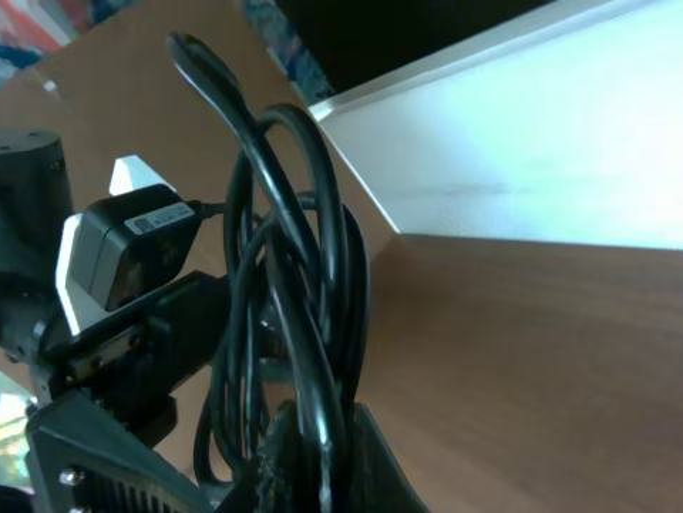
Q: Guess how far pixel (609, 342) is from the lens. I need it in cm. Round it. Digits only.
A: 63
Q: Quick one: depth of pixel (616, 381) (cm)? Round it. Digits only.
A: 59
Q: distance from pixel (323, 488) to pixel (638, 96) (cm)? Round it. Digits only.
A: 67
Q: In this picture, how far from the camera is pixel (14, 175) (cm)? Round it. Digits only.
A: 21
